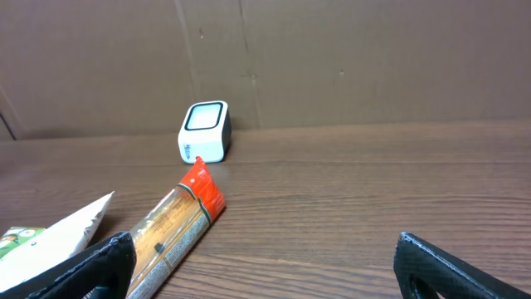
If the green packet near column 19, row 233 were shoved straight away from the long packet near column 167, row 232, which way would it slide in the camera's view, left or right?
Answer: left
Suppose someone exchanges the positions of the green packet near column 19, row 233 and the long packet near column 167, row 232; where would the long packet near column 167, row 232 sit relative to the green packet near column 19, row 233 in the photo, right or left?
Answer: left
